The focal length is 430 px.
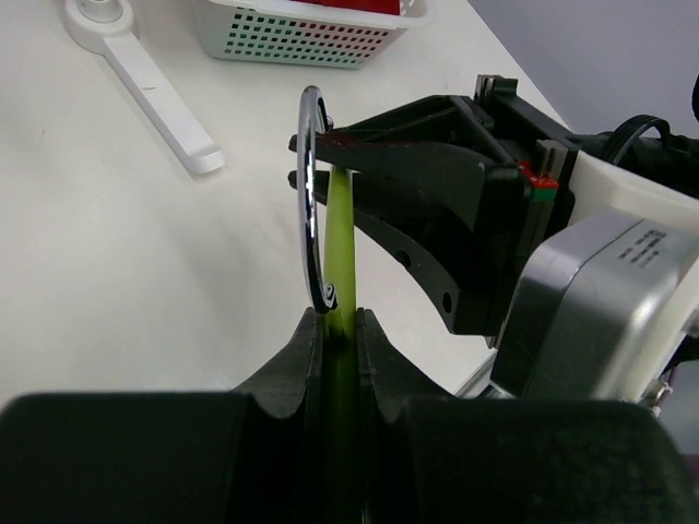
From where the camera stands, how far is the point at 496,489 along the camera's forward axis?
1.16 inches

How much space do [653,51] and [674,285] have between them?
2.319ft

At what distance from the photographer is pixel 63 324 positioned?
1.017 feet

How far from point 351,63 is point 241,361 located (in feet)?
1.181

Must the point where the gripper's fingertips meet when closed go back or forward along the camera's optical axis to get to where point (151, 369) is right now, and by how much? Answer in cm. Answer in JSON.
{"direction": "forward", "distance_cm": 17.2}

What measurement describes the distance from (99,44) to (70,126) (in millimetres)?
88

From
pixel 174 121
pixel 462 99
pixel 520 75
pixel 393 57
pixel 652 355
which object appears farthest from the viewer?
pixel 520 75

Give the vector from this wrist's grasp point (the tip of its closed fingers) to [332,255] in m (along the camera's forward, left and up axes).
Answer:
(0.008, 0.005, 0.023)

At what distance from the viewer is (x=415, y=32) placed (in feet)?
1.944

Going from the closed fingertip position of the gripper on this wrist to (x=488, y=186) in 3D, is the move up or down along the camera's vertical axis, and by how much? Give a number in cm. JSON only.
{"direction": "up", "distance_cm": 4.3}

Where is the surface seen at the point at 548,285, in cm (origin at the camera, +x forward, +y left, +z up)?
(8.3, -3.9, -0.4)

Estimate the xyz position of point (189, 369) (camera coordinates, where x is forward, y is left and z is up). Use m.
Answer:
(0.331, 0.126, -0.081)

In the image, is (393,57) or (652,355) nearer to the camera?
(652,355)

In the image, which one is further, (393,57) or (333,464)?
(393,57)

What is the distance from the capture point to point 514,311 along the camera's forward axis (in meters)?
0.091

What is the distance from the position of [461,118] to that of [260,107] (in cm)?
32.5

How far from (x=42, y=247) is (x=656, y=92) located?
0.783m

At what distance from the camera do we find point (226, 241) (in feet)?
1.245

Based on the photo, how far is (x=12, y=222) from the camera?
0.321m

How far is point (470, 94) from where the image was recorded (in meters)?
0.588

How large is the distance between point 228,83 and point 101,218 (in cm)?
19.5

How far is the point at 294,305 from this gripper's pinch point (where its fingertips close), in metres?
0.239

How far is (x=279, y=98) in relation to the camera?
1.504 feet

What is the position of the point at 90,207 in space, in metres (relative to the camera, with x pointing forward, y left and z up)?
(0.346, 0.214, 0.048)

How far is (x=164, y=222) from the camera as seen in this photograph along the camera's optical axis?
36.4cm

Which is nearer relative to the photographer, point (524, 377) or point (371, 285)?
point (524, 377)

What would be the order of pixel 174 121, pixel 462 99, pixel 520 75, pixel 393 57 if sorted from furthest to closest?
pixel 520 75 → pixel 393 57 → pixel 174 121 → pixel 462 99
